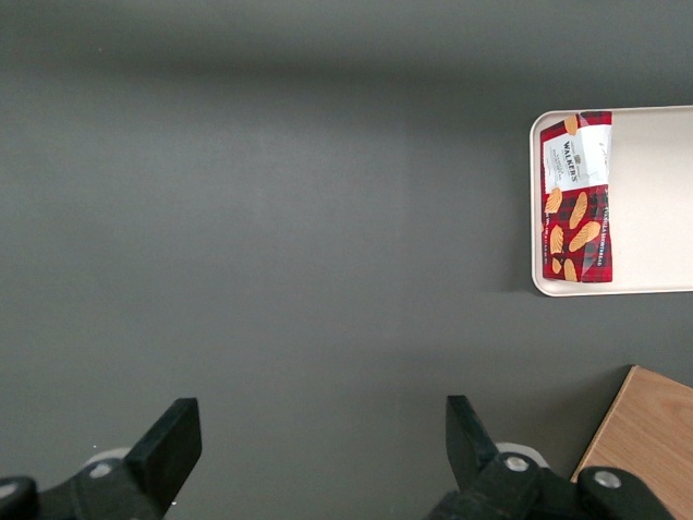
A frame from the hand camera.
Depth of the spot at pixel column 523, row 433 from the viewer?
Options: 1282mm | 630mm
630mm
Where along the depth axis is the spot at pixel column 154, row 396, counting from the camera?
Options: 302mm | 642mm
642mm
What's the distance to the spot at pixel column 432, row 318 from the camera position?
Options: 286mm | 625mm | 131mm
625mm
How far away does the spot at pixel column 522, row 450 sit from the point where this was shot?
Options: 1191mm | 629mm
629mm
